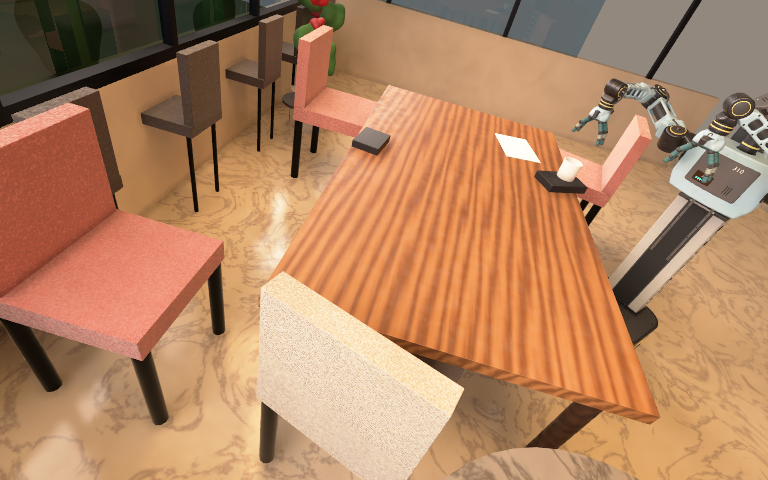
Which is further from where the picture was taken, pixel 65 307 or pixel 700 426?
pixel 700 426

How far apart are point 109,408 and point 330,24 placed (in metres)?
2.858

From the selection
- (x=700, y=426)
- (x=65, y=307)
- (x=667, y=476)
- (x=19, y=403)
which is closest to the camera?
(x=65, y=307)

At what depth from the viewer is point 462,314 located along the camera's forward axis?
3.827ft

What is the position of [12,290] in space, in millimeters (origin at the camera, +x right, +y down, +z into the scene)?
(-1079, 147, 1140)

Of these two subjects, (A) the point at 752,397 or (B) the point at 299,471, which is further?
(A) the point at 752,397

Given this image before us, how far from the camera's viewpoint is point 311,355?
0.861 meters

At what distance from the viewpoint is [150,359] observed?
3.955ft

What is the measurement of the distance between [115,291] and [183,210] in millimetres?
1222

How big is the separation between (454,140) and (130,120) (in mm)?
1638

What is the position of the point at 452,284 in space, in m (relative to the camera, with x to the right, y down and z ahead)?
(0.219, 0.142, 1.256)

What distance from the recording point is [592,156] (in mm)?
4480

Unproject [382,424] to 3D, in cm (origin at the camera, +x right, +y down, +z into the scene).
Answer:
(-0.3, 39.7, 84.4)

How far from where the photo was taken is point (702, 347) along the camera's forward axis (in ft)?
7.916

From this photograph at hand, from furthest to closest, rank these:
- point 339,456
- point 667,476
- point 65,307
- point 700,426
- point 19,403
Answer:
point 700,426, point 667,476, point 19,403, point 65,307, point 339,456

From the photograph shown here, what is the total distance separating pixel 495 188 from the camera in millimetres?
1809

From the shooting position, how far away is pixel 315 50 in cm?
239.0

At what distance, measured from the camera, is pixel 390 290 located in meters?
1.176

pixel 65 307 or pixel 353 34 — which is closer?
pixel 65 307

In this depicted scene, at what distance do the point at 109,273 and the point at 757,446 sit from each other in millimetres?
2960

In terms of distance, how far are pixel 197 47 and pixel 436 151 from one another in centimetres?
124.7

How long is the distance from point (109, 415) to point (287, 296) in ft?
3.665

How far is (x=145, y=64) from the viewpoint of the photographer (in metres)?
1.916
